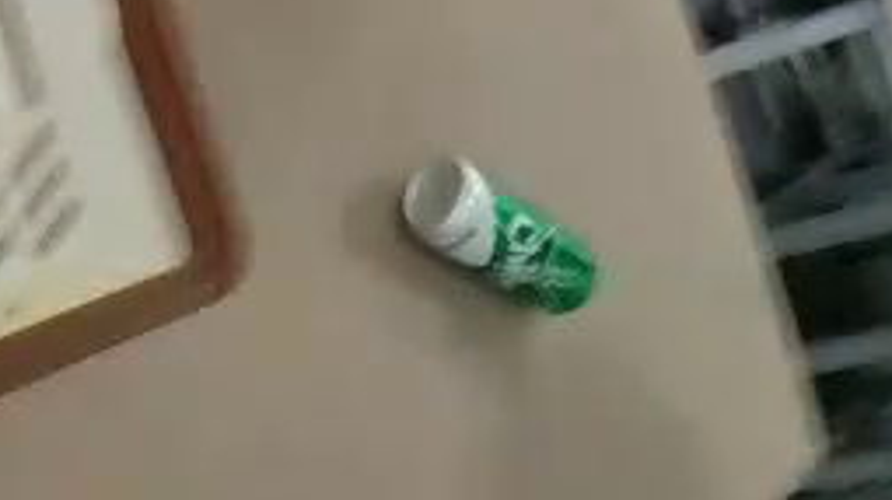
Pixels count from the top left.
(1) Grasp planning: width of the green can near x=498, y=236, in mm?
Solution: My estimate is 48 mm.
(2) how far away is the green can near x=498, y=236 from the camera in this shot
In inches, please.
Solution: Estimated at 27.9 in.
